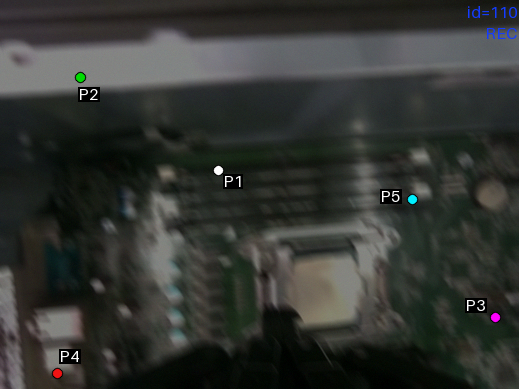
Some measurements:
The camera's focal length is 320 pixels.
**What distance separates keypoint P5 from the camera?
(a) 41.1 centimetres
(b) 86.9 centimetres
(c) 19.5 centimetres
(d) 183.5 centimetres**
c

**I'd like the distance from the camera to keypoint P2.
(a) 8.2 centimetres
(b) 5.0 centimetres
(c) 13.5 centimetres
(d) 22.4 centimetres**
b

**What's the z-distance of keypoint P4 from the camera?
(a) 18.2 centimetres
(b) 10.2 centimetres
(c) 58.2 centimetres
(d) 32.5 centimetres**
a

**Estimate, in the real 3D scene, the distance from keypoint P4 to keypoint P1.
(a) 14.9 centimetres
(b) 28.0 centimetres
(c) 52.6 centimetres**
a

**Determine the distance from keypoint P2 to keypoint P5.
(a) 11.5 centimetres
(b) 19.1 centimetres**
b

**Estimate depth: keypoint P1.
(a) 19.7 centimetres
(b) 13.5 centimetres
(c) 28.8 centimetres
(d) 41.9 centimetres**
a

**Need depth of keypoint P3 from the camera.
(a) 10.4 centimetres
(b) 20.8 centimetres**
b

